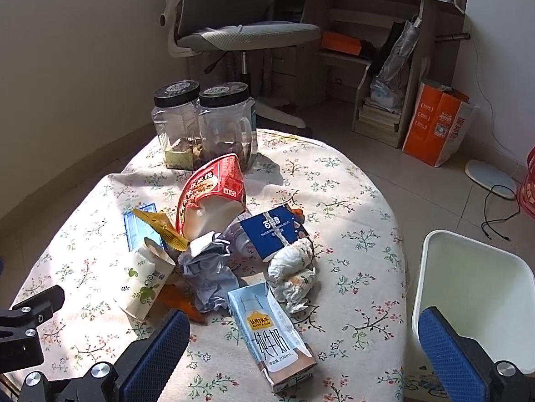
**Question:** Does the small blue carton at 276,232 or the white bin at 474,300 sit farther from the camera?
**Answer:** white bin

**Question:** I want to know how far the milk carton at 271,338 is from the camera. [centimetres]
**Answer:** 26.5

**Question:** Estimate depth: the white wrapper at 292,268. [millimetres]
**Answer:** 328

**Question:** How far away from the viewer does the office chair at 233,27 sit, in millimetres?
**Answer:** 717

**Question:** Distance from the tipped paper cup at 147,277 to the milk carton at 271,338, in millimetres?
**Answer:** 150

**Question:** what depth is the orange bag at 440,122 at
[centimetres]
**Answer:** 98.4

